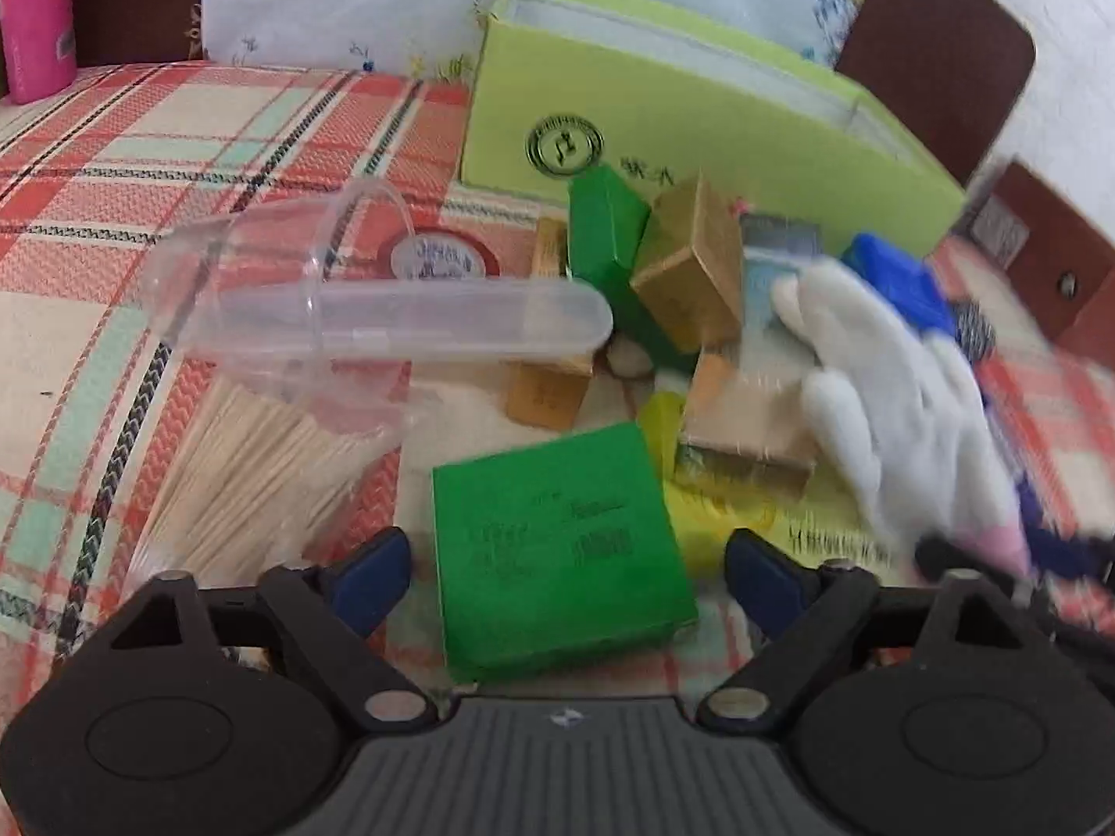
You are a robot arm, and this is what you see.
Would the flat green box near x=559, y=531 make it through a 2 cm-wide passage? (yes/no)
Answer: no
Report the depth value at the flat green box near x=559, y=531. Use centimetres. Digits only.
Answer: 14.1
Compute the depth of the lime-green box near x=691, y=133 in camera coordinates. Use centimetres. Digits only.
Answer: 24.7
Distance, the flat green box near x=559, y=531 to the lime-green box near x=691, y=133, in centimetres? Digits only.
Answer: 19.8
